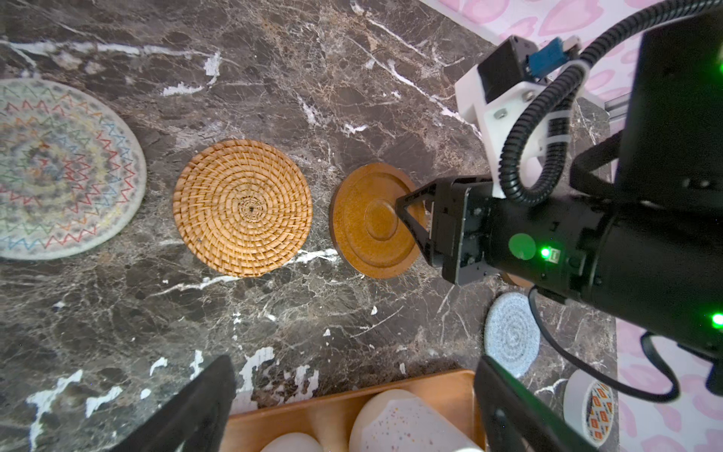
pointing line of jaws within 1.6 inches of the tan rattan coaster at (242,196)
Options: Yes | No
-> No
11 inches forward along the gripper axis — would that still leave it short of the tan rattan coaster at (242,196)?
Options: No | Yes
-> No
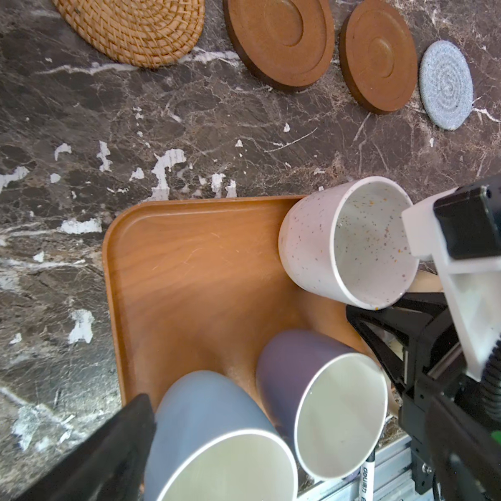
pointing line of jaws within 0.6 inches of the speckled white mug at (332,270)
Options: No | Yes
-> No
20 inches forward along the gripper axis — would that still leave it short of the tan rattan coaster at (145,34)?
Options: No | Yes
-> No
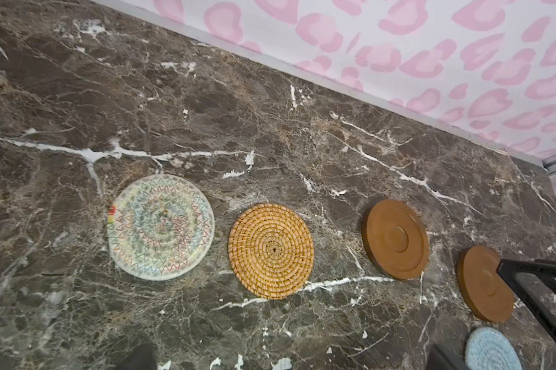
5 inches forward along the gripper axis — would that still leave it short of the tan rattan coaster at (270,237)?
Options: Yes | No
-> Yes
